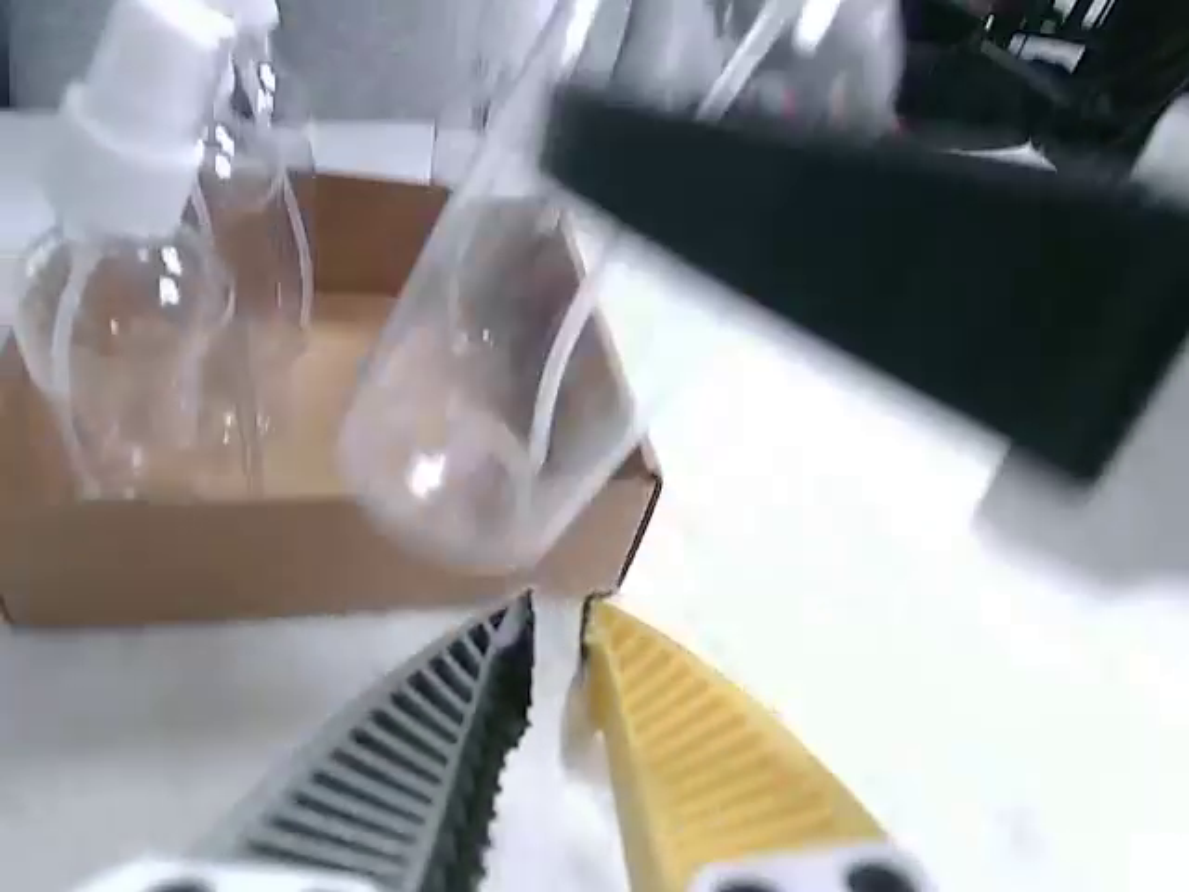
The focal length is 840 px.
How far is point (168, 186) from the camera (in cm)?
14.3
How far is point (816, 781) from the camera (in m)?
0.090
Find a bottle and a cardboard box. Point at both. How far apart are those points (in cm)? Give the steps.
Bottle: at (125, 305), depth ~ 15.4 cm
Cardboard box: at (287, 552), depth ~ 20.5 cm
Offset in the image plane ~ 5.3 cm
Depth offset = 20.5 - 15.4 = 5.1 cm
Straight-line distance = sqrt(offset in the image plane**2 + depth offset**2) = sqrt(5.3**2 + 5.1**2) = 7.4 cm
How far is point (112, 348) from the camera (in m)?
0.158
